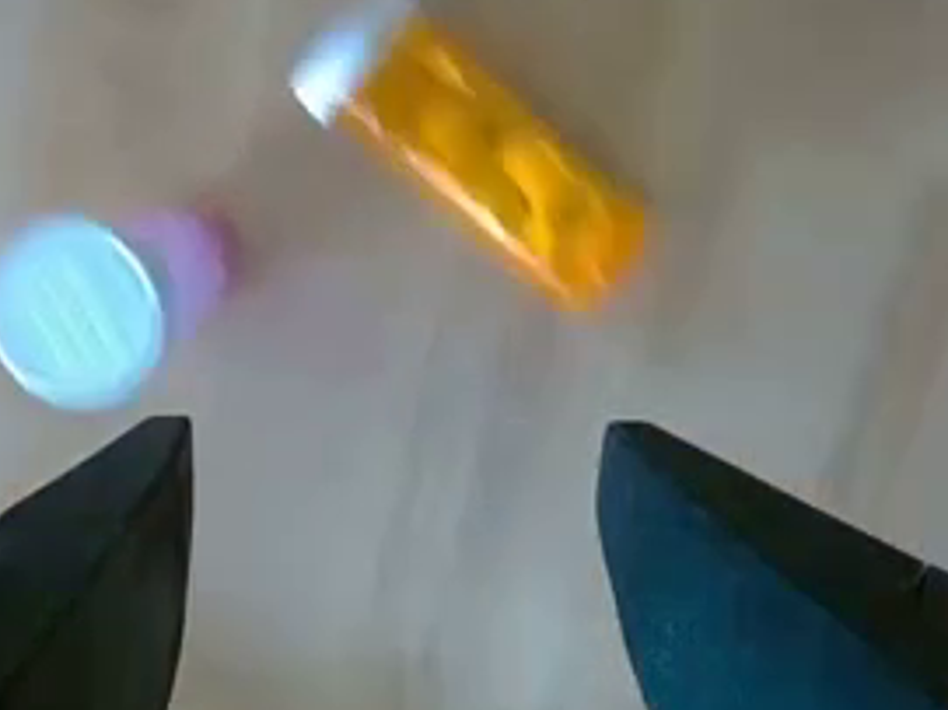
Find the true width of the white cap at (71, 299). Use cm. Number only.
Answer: 2.7
